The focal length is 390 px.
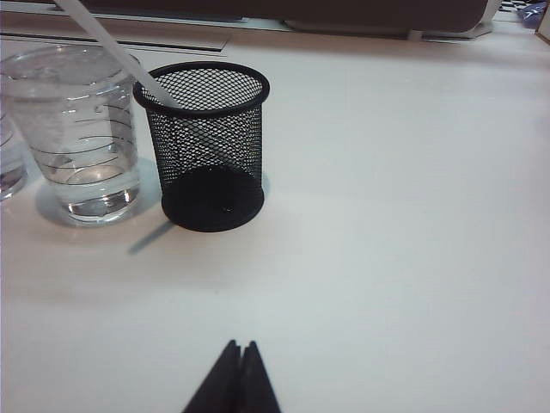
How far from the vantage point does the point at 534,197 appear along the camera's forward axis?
0.343 metres

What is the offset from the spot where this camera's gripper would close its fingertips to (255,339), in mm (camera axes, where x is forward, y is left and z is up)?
(128, 5, -39)

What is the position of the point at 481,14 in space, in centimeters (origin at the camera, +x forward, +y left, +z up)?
(65.7, -33.8, 32.0)

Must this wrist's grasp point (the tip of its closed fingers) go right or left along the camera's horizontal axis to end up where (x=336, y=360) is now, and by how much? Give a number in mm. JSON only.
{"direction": "right", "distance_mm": 40}

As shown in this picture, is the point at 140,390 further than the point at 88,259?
No

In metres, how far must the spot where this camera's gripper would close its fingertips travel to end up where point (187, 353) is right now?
0.135

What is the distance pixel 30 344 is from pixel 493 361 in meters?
0.258

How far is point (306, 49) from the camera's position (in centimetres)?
63.1

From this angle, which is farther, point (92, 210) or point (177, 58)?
point (177, 58)

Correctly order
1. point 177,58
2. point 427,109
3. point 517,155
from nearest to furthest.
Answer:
point 517,155
point 427,109
point 177,58

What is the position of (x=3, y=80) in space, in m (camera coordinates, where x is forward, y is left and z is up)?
(0.234, 0.166, 0.075)

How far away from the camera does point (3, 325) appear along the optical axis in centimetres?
22.4

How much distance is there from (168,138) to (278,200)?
0.109 m

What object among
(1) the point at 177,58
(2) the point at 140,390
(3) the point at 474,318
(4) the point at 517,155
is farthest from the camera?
(1) the point at 177,58

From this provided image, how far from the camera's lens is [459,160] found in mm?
386

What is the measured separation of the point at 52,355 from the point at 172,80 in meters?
0.195

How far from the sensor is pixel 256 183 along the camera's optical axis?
0.306m

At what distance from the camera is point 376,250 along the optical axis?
0.284m

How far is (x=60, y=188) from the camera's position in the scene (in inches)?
10.74

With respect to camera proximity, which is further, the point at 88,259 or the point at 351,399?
the point at 88,259

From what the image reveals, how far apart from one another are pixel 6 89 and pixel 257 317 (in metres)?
0.199

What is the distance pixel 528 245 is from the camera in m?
0.295

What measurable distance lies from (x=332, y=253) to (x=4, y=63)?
249 mm

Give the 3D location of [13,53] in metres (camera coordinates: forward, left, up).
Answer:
(0.564, 0.385, 0.219)

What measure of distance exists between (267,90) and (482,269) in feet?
0.633

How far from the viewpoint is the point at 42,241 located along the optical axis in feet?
0.909

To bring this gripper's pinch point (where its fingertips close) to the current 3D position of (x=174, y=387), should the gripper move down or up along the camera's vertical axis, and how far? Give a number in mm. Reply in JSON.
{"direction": "down", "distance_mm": 56}
